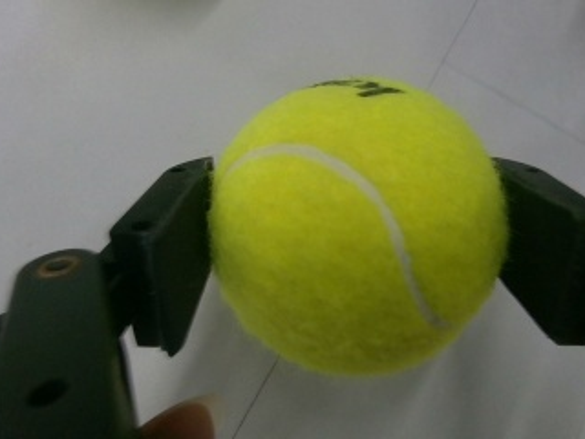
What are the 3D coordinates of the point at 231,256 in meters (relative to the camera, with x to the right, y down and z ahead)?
(-0.013, 0.008, 0.088)

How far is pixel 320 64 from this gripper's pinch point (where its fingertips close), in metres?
0.059

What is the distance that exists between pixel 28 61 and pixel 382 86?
0.119m

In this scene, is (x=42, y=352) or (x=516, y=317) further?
(x=516, y=317)

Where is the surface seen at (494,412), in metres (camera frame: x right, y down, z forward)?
(0.061, 0.058, 0.115)

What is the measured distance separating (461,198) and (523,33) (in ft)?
0.358

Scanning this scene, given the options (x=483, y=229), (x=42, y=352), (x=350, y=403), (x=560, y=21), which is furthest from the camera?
(x=560, y=21)

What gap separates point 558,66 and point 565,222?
0.100 m

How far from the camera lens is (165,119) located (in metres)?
0.133

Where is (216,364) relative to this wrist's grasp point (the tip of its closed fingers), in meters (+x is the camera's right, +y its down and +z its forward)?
(-0.035, 0.047, 0.010)

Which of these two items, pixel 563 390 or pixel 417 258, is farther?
pixel 563 390

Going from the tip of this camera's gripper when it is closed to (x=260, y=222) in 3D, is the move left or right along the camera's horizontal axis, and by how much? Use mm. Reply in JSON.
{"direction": "left", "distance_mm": 20}

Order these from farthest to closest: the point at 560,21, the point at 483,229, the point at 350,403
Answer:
the point at 560,21, the point at 350,403, the point at 483,229

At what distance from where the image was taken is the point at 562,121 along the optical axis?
137 millimetres

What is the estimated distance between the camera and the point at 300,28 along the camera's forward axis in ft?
0.465

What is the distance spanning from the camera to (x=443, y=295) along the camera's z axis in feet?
0.255

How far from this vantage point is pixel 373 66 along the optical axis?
139mm

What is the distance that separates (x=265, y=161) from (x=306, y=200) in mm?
13

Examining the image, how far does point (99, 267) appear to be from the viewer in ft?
0.249

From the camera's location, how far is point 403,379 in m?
0.117

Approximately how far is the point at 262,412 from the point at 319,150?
0.079 metres

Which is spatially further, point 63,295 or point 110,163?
point 110,163

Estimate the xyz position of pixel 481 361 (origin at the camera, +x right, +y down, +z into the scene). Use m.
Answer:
(0.059, 0.044, 0.118)

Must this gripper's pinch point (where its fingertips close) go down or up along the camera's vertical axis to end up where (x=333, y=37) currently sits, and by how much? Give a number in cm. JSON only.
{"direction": "up", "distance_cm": 6.1}

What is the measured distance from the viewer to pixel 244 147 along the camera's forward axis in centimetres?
9.0

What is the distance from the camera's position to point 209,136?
132 millimetres
